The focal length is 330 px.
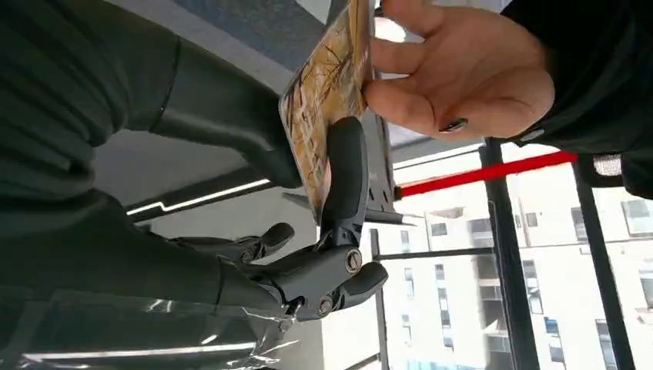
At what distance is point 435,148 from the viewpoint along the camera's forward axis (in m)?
3.34

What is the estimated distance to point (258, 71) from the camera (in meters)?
2.01

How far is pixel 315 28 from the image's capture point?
1656mm

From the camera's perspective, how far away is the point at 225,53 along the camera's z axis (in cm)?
183.1

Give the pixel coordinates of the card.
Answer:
(326, 92)
